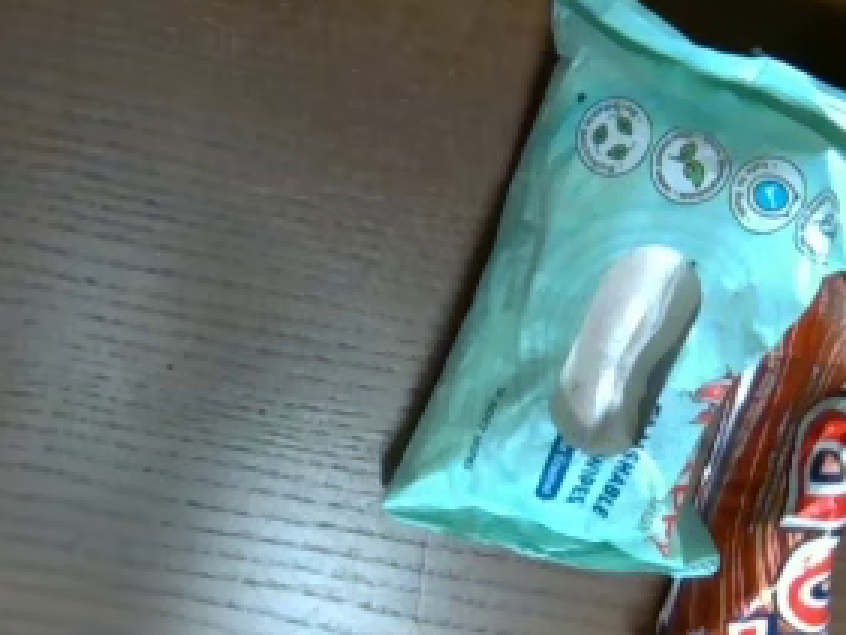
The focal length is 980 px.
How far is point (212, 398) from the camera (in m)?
0.238
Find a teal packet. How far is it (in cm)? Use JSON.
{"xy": [718, 179], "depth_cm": 17.9}
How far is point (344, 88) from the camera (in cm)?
20.5
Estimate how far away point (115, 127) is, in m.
0.207
